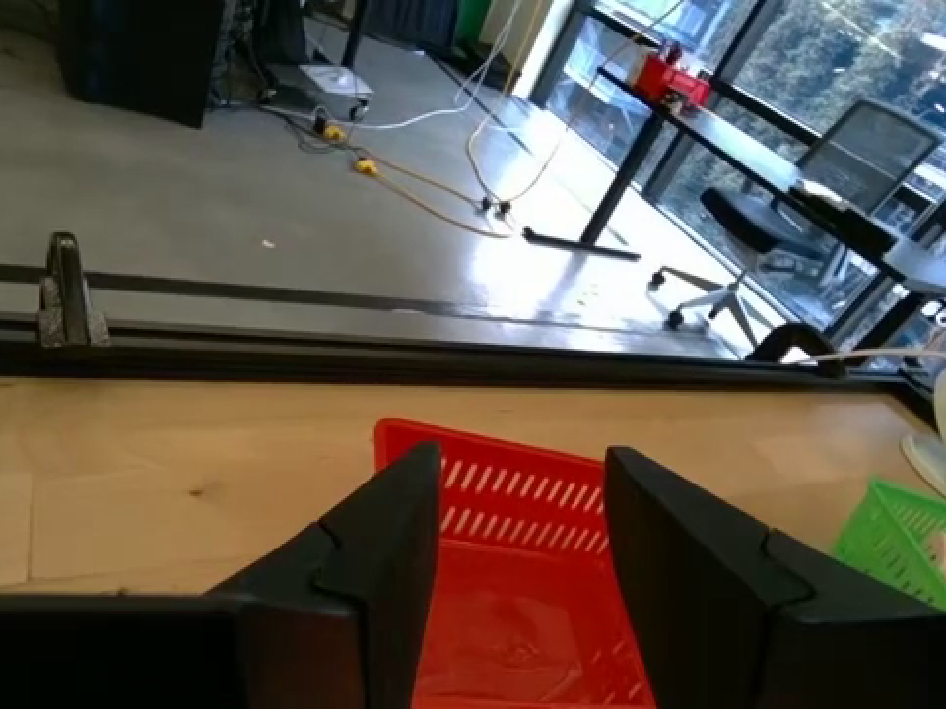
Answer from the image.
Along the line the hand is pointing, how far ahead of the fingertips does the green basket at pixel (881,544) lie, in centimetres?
21.8 centimetres
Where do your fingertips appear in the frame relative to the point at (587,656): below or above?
above
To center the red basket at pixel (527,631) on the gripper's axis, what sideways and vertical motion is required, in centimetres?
right: 1.8 centimetres / down: 14.8 centimetres
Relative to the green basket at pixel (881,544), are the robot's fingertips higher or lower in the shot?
higher
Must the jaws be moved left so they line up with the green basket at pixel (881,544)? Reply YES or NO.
NO
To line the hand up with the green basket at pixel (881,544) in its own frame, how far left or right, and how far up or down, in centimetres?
right: 23.8 centimetres / down: 17.4 centimetres
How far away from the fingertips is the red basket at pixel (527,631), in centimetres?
19.2 centimetres
